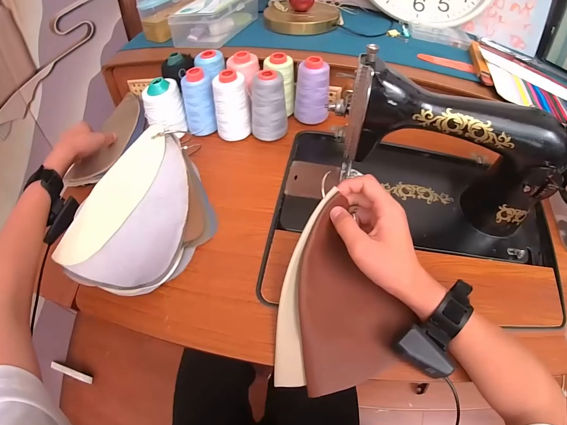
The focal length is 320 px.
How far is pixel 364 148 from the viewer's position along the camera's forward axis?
0.347 metres

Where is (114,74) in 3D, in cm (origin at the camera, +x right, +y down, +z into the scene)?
(-36.3, -28.9, 54.8)

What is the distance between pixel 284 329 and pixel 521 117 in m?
0.344

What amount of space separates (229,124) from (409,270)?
0.319m

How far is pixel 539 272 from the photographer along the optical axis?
33.3 centimetres

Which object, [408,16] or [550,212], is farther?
[408,16]

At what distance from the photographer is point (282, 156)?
0.462 meters

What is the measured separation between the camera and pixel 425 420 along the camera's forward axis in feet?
3.019

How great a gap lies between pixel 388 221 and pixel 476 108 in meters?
0.157

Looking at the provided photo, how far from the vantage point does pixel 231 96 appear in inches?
16.49

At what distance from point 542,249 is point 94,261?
2.084 feet

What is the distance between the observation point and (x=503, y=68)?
416 millimetres

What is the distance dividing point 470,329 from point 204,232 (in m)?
0.318

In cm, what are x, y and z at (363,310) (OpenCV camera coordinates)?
(8.0, 10.0, 30.2)

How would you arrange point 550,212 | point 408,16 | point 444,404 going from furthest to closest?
point 444,404, point 408,16, point 550,212

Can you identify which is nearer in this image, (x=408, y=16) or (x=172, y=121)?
(x=172, y=121)

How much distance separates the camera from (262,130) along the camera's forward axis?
1.503 ft

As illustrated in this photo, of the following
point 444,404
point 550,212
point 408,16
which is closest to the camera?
point 550,212

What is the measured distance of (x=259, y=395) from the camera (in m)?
0.484

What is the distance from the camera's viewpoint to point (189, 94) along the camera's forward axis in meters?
0.430

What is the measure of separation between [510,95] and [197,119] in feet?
1.656

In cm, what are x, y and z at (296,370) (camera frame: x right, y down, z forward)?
(0.9, 15.8, 28.9)
